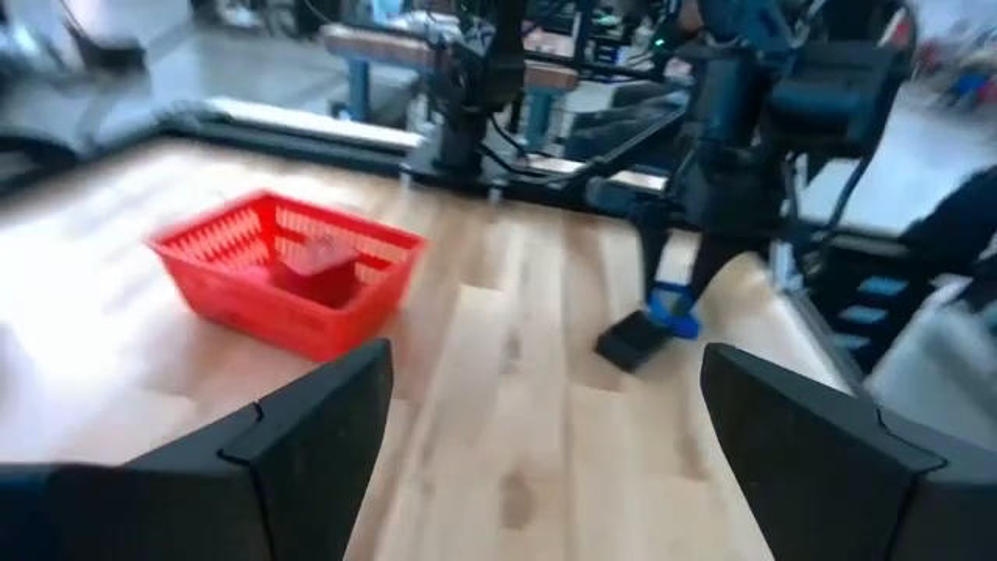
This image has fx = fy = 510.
the depth at the red block at (313,273)? The red block at (313,273) sits about 12.8 inches away.
What is the separation between the fingertips and the blue block at (683,324)? Looks like 13.4 inches.
Would the basket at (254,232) remain out ahead of the end effector after it moves 5 inches forward? Write 1 for yes and 0 for no. 1
You're trying to reach the basket. Move left or right? For the basket, it's left.
In image terms, is the red block at (313,273) left of the end effector? Write 1 for yes and 0 for no. 1
